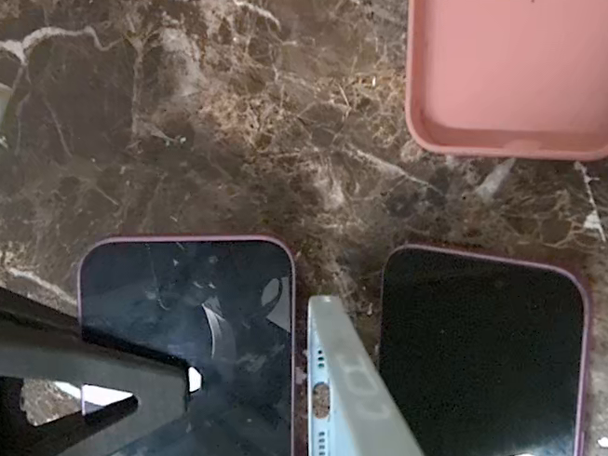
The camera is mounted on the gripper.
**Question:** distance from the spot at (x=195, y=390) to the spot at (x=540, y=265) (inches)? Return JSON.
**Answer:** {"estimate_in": 5.0}

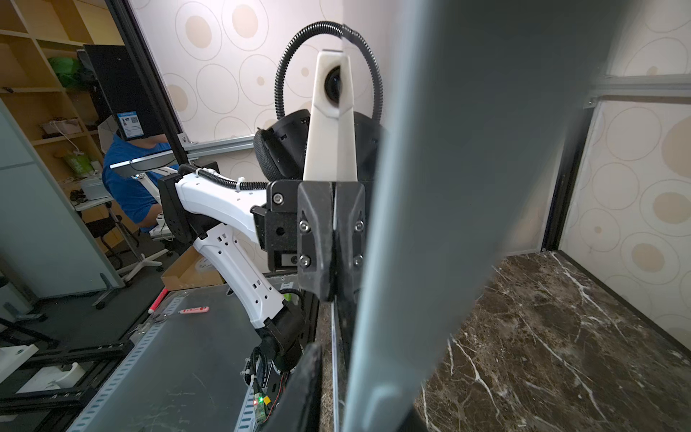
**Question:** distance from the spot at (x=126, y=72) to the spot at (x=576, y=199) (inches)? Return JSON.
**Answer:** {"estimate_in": 50.5}

